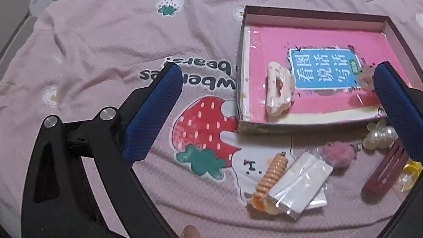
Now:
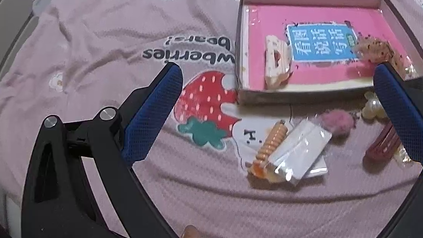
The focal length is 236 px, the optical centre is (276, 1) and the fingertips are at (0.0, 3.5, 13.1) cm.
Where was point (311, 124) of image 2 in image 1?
[312, 158]
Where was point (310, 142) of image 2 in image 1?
[311, 176]
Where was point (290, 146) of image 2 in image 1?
[291, 179]
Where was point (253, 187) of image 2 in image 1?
[252, 218]
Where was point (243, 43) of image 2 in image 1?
[244, 67]
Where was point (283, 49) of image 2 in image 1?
[286, 78]
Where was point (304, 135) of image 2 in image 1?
[305, 169]
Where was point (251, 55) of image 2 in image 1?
[251, 81]
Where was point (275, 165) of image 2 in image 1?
[276, 199]
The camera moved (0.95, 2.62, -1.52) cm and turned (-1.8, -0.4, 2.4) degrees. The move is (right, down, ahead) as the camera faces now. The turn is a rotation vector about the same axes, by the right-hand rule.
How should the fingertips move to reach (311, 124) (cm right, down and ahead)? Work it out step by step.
Same point in image 1: (312, 158)
Lens distortion: too large to triangulate
Estimated depth ≈ 23.7 cm
Right of the camera ≈ 3.9 cm
Down from the camera ≈ 13.9 cm
Offset = (right, down, depth) − fingertips = (3.9, 13.9, 23.7) − (0.0, 3.5, 13.1) = (3.9, 10.4, 10.6) cm
Between the fingers? no
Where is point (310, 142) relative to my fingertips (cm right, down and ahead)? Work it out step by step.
Same point in image 1: (311, 176)
Lens distortion: too large to triangulate
Estimated depth ≈ 21.7 cm
Right of the camera ≈ 3.6 cm
Down from the camera ≈ 15.0 cm
Offset = (right, down, depth) − fingertips = (3.6, 15.0, 21.7) − (0.0, 3.5, 13.1) = (3.6, 11.5, 8.6) cm
Between the fingers? no
